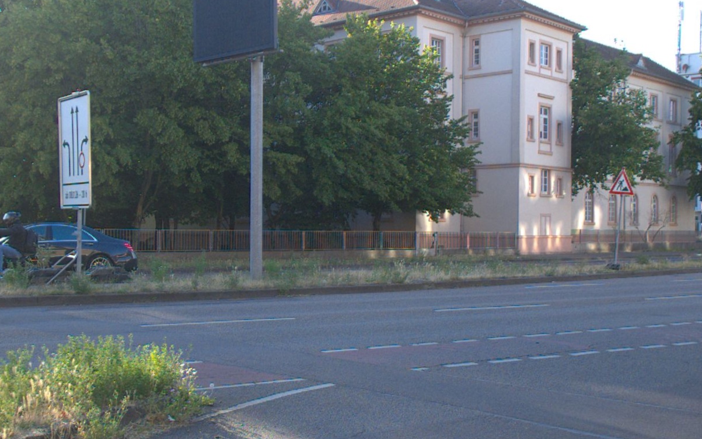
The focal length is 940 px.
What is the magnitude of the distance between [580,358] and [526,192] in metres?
42.4

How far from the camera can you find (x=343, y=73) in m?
39.6

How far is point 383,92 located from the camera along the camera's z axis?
141 ft

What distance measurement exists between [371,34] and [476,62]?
10718mm

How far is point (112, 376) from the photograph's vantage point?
24.3ft

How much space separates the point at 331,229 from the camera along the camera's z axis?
164ft

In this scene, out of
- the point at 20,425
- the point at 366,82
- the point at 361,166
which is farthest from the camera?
the point at 366,82

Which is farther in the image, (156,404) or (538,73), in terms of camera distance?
(538,73)

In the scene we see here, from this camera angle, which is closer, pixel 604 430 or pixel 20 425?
pixel 20 425

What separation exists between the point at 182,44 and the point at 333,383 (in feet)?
90.7

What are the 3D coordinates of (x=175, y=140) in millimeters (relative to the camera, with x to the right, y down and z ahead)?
(-6537, -2811, 34771)

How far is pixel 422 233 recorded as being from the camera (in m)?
51.9

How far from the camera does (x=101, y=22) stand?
34.8m

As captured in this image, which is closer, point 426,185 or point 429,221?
point 426,185

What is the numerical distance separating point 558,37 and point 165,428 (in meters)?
51.7

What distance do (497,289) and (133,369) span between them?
14.8 meters

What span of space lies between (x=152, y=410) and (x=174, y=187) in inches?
1330

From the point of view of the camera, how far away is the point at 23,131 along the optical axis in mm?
33535

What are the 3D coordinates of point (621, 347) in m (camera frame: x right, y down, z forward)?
(3.51, 1.59, 12.43)

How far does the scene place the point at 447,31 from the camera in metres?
53.8

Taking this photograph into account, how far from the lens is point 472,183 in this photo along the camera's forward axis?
48.2 m

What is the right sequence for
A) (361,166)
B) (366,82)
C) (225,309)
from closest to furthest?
1. (225,309)
2. (361,166)
3. (366,82)

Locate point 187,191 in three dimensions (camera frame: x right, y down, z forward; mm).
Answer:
(-6829, -1105, 39056)
